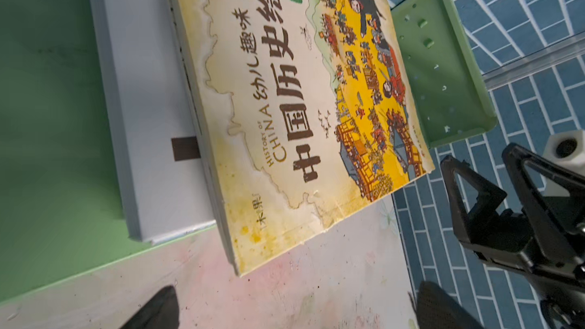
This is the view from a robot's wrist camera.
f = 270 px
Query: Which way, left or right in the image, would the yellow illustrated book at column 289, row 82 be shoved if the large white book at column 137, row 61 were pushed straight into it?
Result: right
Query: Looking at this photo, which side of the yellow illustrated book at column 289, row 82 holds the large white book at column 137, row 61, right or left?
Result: left
